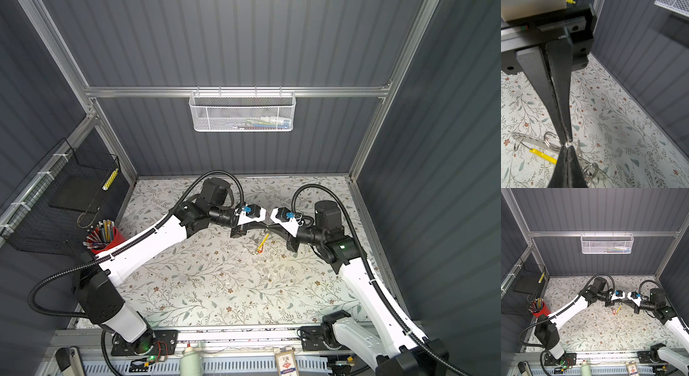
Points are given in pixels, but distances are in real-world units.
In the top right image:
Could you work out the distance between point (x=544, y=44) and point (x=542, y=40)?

3 millimeters

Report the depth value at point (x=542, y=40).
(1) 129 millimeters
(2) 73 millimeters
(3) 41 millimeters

2

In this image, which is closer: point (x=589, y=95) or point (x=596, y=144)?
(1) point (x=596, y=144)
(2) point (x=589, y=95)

1

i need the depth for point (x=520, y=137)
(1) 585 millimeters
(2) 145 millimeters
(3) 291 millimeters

3

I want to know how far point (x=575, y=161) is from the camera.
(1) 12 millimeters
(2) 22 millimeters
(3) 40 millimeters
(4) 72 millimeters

4

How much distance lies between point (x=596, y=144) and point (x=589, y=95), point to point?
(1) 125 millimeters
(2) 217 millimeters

2

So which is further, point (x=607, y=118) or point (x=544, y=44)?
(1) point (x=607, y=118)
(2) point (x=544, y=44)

1

